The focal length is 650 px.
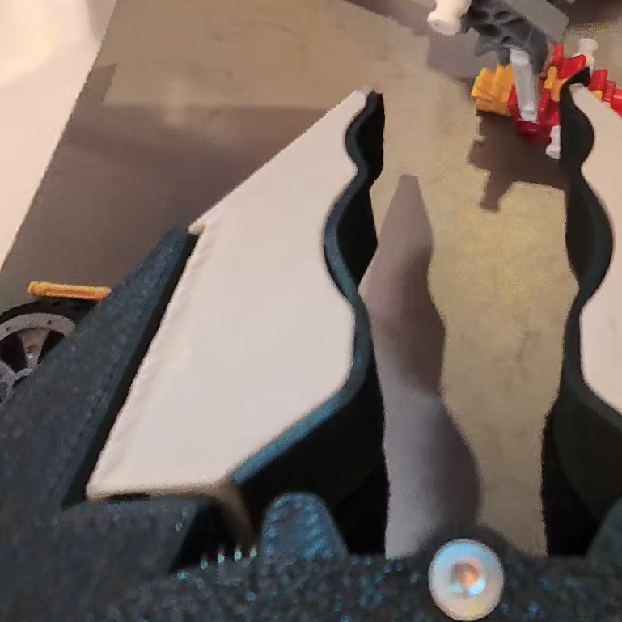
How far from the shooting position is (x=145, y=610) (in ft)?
0.199

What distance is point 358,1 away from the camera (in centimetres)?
19.0

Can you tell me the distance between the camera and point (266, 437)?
7.3 centimetres

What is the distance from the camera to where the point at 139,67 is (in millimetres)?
212

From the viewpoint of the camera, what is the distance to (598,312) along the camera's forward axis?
7.5 centimetres

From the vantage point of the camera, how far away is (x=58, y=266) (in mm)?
210

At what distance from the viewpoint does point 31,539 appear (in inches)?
2.82

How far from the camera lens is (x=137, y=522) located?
7.1 centimetres

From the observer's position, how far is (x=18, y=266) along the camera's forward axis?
215 mm
